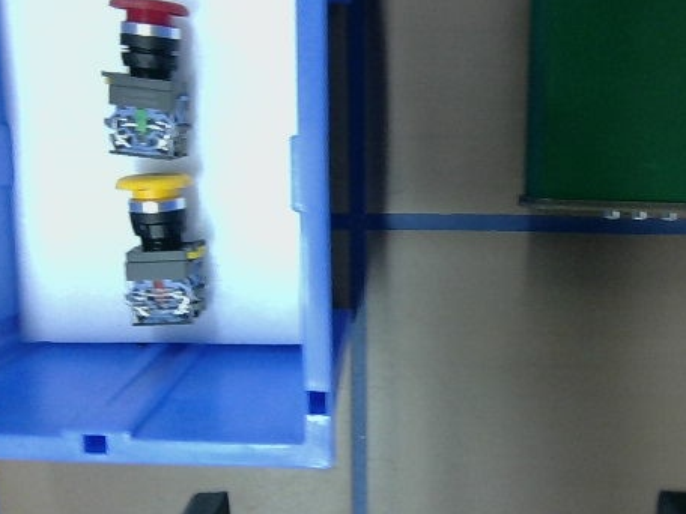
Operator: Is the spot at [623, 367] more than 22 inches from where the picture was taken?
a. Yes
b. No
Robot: b
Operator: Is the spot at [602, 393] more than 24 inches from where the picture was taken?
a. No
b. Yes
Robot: a
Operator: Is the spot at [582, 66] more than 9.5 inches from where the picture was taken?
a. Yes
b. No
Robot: a
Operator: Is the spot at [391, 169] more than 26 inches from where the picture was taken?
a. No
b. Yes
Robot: a
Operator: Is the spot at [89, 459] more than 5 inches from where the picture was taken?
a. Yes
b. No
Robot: a
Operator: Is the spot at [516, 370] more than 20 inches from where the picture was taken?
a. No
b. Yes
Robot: a
